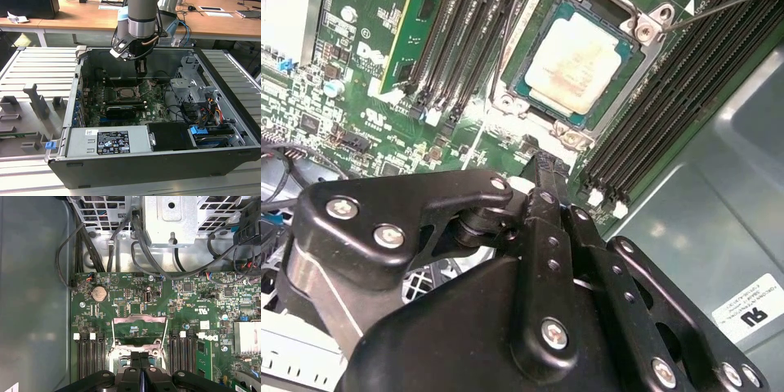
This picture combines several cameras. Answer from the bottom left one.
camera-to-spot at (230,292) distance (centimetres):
22.7
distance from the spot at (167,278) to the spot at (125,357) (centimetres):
11.7
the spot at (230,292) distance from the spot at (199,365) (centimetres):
11.0
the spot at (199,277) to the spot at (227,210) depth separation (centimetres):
3.9
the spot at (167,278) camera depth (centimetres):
20.8
